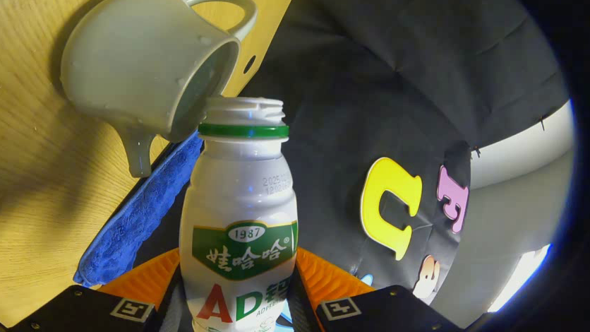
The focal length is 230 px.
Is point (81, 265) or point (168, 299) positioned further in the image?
point (81, 265)

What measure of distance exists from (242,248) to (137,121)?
0.07 meters

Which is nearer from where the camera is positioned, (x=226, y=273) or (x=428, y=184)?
(x=226, y=273)

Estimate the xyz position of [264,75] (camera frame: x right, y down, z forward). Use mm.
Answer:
(-75, -287, 584)

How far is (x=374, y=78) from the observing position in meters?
0.64

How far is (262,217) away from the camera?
7.8 centimetres

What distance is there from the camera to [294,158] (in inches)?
21.81

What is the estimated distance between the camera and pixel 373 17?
57.9cm

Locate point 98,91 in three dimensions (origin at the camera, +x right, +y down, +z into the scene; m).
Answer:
(-0.072, -0.032, 0.056)

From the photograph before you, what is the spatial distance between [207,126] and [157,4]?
0.209 ft

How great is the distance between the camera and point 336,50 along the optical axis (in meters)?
0.60

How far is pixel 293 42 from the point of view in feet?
1.87

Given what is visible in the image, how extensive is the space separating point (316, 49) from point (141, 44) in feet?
2.10

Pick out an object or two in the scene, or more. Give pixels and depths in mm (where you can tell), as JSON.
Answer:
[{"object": "blue cloth", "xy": [135, 217], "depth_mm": 207}, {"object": "teapot", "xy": [149, 64], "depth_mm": 57}, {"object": "water bottle", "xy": [238, 231]}]

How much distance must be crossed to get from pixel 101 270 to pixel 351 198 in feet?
1.82

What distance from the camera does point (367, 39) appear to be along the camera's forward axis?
1.973ft

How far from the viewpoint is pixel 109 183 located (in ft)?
0.51

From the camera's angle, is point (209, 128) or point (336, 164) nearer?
point (209, 128)
